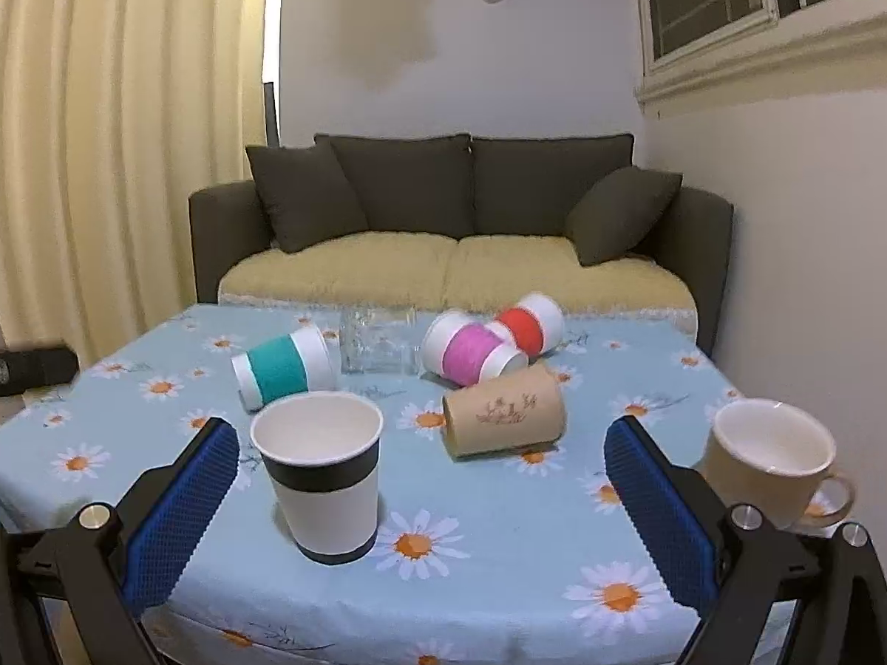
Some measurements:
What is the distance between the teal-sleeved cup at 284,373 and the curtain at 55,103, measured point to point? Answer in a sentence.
It's about 90.2 cm.
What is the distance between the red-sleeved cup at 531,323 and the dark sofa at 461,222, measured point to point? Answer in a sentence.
It's about 101.0 cm.
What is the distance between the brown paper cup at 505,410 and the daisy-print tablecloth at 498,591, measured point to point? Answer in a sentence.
It's about 14.4 cm.
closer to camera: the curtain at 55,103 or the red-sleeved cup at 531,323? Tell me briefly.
The red-sleeved cup, I think.
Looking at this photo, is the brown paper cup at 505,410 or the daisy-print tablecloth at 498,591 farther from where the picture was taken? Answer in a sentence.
I think the brown paper cup.
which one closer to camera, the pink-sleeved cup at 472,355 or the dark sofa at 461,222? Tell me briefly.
Looks like the pink-sleeved cup.
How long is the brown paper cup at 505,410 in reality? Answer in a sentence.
I make the brown paper cup at 505,410 about 9.6 cm.
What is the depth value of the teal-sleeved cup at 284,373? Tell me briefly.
Approximately 41.2 cm.
